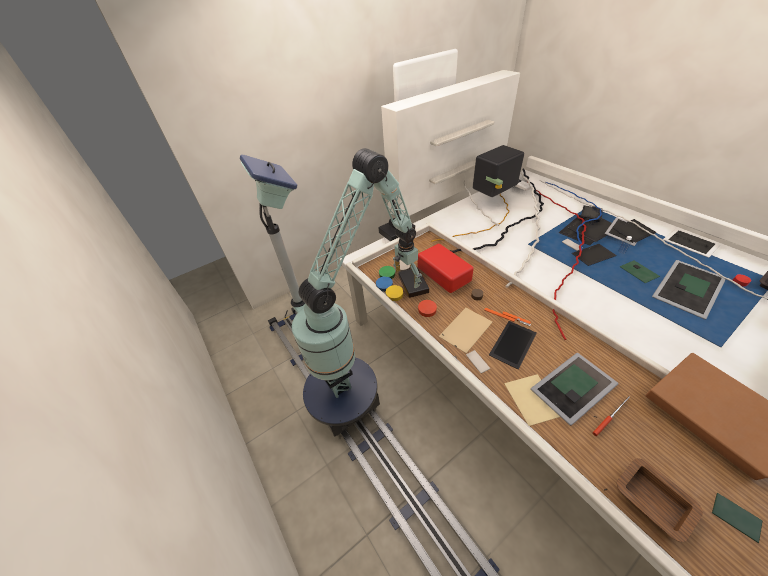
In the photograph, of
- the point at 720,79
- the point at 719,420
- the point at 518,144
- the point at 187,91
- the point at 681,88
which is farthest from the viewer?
the point at 518,144

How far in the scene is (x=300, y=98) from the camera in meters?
2.39

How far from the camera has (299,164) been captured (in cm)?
264.6

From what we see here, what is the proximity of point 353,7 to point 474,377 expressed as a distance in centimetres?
252.3

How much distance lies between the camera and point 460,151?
107.74 inches

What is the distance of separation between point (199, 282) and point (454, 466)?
2.99 m

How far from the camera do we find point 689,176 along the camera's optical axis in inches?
106.38

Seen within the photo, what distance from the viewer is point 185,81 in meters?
1.96

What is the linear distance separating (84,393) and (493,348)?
1.63 meters

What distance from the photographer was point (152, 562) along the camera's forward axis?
665mm

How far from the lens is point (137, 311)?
148.2 centimetres

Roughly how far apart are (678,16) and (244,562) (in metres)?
4.00

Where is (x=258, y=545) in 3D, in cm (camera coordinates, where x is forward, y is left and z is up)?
(136.0, 51.1, -104.9)

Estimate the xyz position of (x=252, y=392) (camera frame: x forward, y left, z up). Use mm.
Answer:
(2514, 991, -787)

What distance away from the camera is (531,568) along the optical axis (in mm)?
1687

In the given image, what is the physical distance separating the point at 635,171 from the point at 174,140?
12.075 ft

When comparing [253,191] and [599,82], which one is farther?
[599,82]

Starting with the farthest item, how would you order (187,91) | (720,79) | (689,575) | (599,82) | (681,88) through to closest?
(599,82) → (681,88) → (720,79) → (187,91) → (689,575)

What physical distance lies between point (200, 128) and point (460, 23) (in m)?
2.29

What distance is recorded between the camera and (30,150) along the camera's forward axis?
1.26 meters

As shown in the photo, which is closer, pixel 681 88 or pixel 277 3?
pixel 277 3

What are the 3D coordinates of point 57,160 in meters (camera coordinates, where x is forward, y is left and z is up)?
(1.542, 1.509, 0.589)

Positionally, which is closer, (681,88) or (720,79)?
(720,79)
